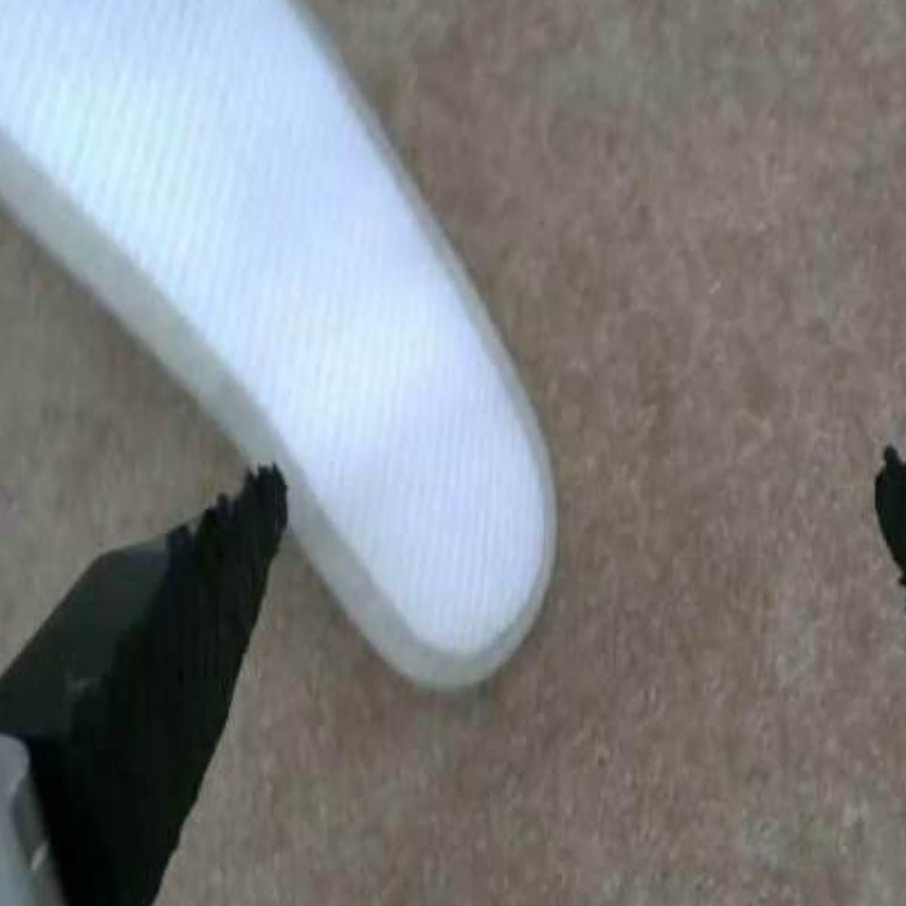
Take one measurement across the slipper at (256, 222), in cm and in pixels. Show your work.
Actual size ≈ 9.4 cm
Endpoints: (129, 332), (376, 120)
Size in pixels = sqrt((376 - 129)^2 + (332 - 120)^2) = 326 px
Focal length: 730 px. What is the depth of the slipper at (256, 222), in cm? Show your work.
Depth = focal length * actual size / size in pixels = 730 * 9.4 / 326 = 21.0 cm
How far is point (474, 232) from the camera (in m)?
0.263
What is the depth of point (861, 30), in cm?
32.0
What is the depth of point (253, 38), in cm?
20.7
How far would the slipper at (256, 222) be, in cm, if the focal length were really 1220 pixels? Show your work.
Depth = focal length * actual size / size in pixels = 1220 * 9.4 / 326 = 35.2 cm
